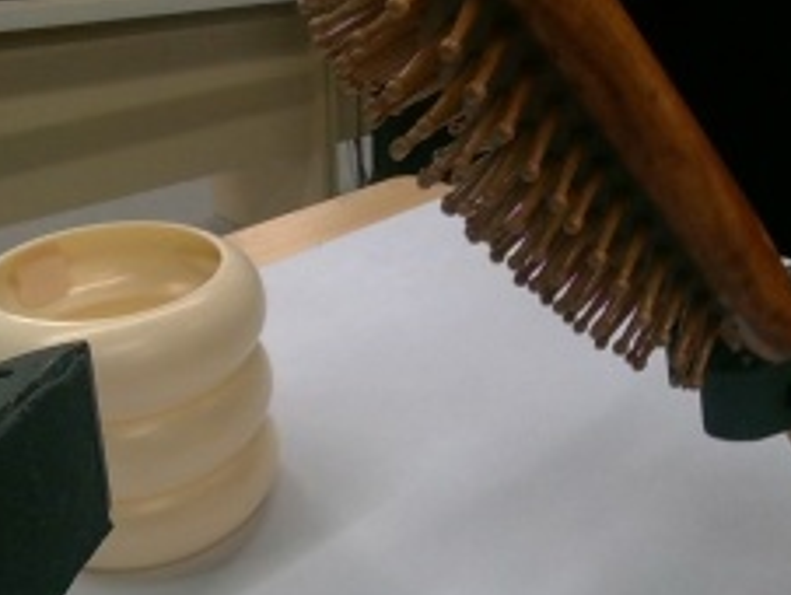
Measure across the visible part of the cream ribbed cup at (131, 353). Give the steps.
Real span ≈ 13.1 cm
Opposite edges: (55, 236), (244, 527)
Apparent span = √((244 - 55)² + (527 - 236)²) = 347 px
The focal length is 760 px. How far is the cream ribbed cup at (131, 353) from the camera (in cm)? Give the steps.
Distance = focal length · real span / apparent span = 760 · 13.1 / 347 = 28.7 cm
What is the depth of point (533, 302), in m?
0.446
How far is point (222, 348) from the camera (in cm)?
24.6
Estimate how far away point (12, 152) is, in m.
1.371
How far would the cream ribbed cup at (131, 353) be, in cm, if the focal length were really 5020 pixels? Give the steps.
Distance = focal length · real span / apparent span = 5020 · 13.1 / 347 = 189.5 cm
